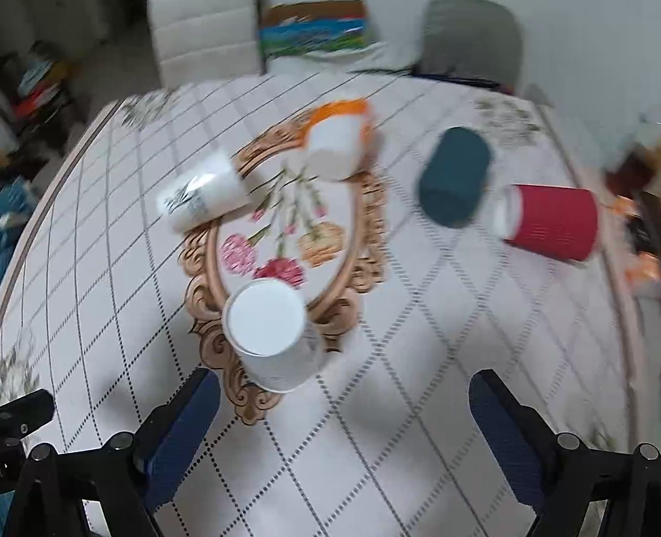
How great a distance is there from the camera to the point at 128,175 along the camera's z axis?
43.1 centimetres

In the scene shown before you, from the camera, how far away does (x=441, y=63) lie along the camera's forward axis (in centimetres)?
88.2

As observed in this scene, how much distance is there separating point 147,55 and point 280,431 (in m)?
3.63

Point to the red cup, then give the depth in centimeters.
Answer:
[549, 220], 30.6 centimeters

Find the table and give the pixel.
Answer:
[398, 398]

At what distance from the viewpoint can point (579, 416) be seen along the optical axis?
25.9 cm

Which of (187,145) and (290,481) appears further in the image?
(187,145)

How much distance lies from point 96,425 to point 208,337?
0.18m

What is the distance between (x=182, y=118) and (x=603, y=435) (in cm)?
78.5

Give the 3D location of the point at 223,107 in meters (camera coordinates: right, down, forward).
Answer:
(-0.191, -0.285, 0.504)

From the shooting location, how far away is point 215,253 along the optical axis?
0.36 meters

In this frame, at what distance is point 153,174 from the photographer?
0.43 metres

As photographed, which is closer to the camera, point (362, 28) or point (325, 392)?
point (325, 392)

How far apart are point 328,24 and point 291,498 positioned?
1.10m

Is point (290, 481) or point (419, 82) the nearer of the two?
point (290, 481)

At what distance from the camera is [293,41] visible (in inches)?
33.16

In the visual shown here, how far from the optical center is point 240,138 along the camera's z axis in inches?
17.97

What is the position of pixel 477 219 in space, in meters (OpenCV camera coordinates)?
(0.185, -0.064, 0.381)

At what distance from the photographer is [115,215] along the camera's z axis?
39.3 centimetres
